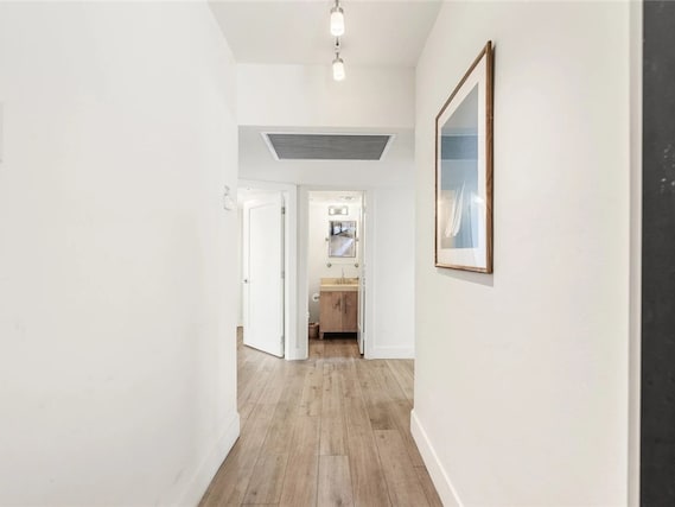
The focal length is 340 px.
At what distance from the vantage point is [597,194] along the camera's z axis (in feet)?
2.29

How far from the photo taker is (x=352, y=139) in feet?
8.61

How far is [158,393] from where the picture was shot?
132 cm

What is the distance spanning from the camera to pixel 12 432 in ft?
2.50

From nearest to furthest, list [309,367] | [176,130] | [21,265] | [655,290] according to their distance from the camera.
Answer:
[655,290] → [21,265] → [176,130] → [309,367]

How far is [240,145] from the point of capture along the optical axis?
279cm

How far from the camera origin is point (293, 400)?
9.49ft

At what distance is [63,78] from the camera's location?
2.89 ft

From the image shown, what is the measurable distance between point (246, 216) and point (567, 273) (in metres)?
4.18

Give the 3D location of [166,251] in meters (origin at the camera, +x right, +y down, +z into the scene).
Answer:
(-0.69, -0.01, 1.38)

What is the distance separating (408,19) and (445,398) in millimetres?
1976

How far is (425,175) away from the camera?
207 cm

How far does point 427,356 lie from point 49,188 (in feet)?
6.11

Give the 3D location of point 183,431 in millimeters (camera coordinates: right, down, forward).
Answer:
(-685, 791, 1517)

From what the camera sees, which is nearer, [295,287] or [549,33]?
[549,33]

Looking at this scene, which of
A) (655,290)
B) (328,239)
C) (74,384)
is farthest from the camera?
(328,239)

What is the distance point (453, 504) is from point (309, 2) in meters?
2.45

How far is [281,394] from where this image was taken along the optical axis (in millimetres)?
3020

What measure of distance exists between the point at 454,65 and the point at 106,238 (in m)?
1.55

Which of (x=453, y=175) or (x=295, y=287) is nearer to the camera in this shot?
(x=453, y=175)

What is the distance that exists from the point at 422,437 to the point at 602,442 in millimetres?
1531

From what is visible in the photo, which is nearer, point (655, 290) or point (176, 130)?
point (655, 290)

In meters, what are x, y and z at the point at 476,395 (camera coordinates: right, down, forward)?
(0.54, 0.55, 1.30)
